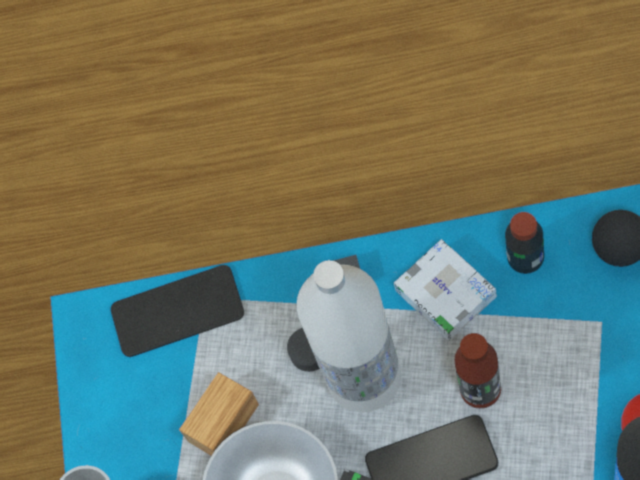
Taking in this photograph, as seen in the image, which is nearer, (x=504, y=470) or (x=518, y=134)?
(x=504, y=470)

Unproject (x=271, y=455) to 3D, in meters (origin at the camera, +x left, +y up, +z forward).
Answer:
(0.056, -0.248, 1.908)

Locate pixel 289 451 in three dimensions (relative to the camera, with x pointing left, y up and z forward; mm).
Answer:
(35, -242, 1902)

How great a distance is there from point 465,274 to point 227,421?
32.7cm

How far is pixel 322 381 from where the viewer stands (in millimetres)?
1947

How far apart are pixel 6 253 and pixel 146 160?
300mm

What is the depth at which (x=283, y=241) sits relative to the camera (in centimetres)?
290.0

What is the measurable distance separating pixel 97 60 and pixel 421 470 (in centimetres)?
146.2

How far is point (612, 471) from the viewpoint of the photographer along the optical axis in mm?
1856

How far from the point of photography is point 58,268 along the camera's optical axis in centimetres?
294.0

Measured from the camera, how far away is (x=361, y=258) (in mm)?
2004

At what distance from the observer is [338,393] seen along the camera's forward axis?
6.178 ft

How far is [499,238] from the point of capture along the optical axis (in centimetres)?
198.9

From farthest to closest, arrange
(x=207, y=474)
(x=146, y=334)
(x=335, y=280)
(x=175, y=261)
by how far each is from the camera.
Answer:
(x=175, y=261) > (x=146, y=334) > (x=207, y=474) > (x=335, y=280)

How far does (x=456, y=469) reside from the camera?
187.3 cm

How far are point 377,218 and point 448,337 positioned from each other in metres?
0.972

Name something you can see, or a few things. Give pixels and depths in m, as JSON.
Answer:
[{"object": "phone", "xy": [177, 310], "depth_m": 2.000}]

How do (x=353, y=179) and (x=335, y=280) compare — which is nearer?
(x=335, y=280)
